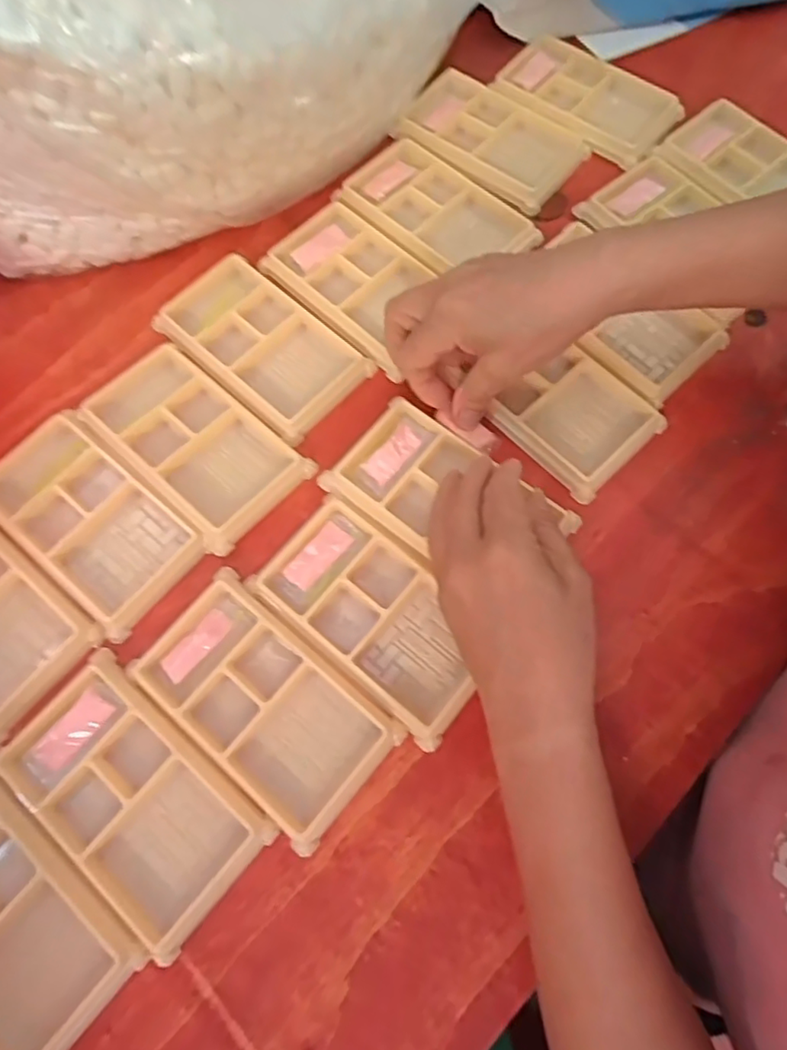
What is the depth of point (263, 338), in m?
0.39
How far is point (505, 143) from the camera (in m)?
0.45
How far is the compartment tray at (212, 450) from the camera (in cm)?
36.6
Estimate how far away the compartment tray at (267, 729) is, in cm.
31.5
